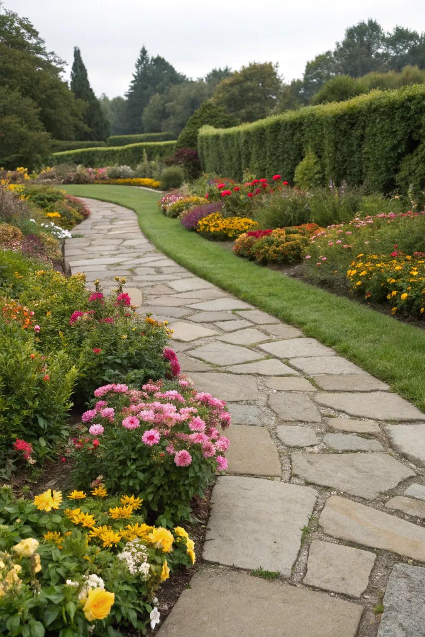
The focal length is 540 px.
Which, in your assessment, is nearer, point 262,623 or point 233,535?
point 262,623

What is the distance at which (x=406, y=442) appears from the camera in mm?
2781

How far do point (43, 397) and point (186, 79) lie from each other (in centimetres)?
6950

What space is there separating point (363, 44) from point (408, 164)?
56527 millimetres

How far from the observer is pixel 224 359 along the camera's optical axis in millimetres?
3984

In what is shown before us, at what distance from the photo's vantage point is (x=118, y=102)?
235 ft

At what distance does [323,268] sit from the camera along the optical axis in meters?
6.04

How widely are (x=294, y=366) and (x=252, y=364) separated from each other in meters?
0.29

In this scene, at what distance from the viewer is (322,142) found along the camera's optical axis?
33.3 ft

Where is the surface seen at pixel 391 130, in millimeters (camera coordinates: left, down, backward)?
(-2639, -2780, -7949)

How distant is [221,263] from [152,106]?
49409 millimetres

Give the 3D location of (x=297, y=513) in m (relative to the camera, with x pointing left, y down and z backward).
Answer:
(-0.35, 0.80, -2.20)

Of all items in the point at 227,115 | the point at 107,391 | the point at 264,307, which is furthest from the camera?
the point at 227,115

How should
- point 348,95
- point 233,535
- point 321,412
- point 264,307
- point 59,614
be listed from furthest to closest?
1. point 348,95
2. point 264,307
3. point 321,412
4. point 233,535
5. point 59,614

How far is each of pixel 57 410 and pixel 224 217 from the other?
24.9 feet

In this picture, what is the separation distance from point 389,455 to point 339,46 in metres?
62.6

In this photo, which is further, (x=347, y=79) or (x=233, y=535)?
(x=347, y=79)

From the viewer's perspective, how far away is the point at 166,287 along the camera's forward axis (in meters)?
6.12

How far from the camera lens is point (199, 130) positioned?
20125mm

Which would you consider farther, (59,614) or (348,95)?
(348,95)

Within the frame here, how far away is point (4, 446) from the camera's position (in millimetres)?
2340

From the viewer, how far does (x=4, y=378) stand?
2484 mm

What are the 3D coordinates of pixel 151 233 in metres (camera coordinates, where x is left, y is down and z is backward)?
(1.09, -1.53, -9.71)
